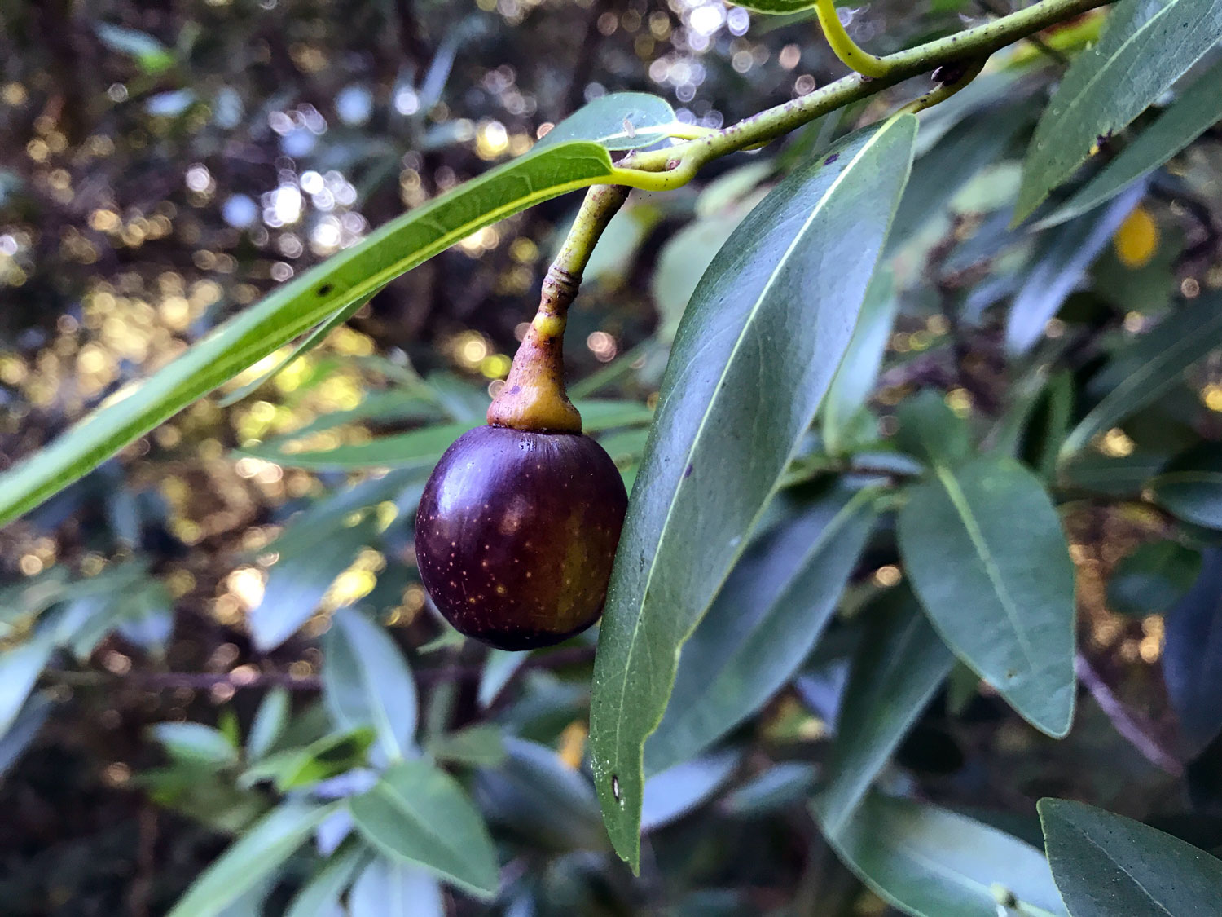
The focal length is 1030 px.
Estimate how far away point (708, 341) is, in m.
0.099
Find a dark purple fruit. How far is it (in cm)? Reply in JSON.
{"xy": [520, 535], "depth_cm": 10.2}
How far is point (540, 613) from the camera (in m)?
0.103
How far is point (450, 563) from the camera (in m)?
0.104
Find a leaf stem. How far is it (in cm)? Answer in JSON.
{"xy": [947, 83], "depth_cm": 10.4}
